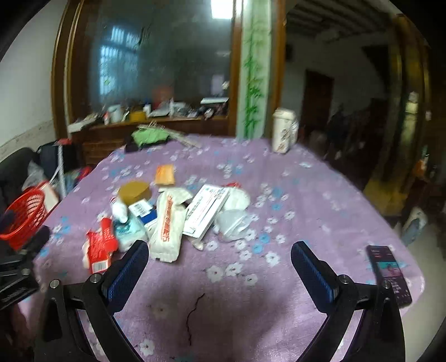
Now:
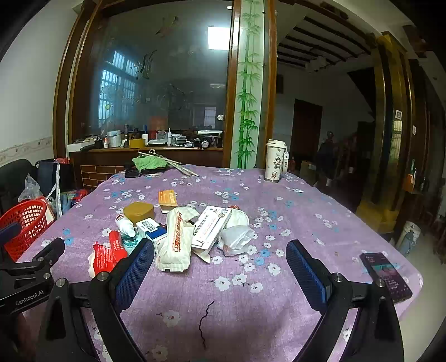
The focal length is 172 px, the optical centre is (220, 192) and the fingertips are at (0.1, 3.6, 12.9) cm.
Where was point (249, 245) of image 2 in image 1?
[248, 229]
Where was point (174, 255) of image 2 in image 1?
[163, 244]
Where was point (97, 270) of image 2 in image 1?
[91, 260]
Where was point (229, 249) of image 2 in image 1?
[224, 235]
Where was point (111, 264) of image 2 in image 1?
[104, 253]
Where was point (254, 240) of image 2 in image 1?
[253, 223]
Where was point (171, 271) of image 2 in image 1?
[161, 260]
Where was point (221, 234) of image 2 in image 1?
[216, 217]
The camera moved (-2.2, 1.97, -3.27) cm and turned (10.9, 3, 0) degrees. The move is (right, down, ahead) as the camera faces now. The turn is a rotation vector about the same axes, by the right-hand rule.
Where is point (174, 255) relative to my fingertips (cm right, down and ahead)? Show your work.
Match in image 1: (163, 244)
Lens distortion: small
With the camera's turn undone = (163, 244) rotated by (-10.9, -3, 0) degrees = (148, 284)
Disparity in y = 284 − 255 = 29 px
Pixels from centre = 284 − 192 = 92 px
Depth = (focal length × move down − pixels from centre × move ahead) / disparity = (172 × 1.97 − 92 × (-3.27)) / 29 = (338.84 − (-300.84)) / 29 = 639.68 / 29 = 22.1 cm
Right of the camera ≈ -6.3 cm
Down from the camera ≈ 8.7 cm
From the fingertips = (right, down, depth) − fingertips = (-6.3, 8.7, 22.1) − (0.1, 3.6, 12.9) = (-6.4, 5.1, 9.2) cm
Between the fingers? no
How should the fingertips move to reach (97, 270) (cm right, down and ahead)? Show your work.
Match in image 1: (91, 260)
Lens distortion: too large to triangulate
Depth ≈ 19.8 cm
Right of the camera ≈ -19.3 cm
Down from the camera ≈ 12.3 cm
From the fingertips = (right, down, depth) − fingertips = (-19.3, 12.3, 19.8) − (0.1, 3.6, 12.9) = (-19.4, 8.7, 6.9) cm
Between the fingers? no
